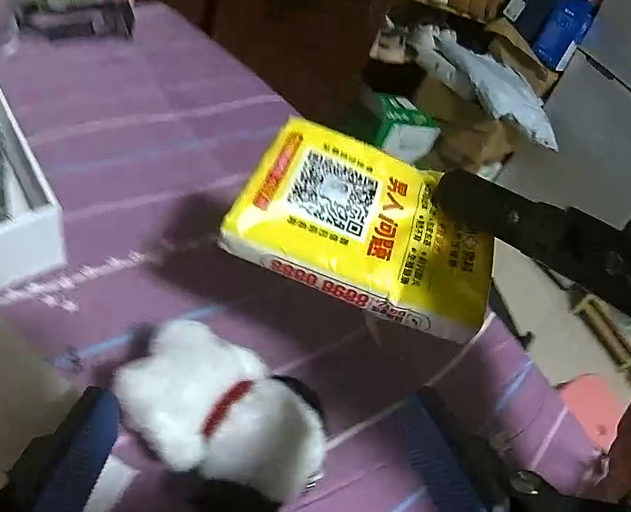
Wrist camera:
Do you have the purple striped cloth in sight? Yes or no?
yes

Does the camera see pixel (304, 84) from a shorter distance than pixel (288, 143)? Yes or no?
no

